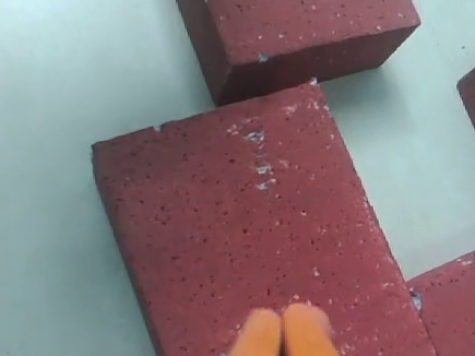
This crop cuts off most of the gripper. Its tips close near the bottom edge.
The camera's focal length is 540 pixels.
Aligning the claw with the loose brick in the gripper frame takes 4 millimetres to the right and 66 millimetres up.
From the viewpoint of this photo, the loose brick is 283 millimetres away.
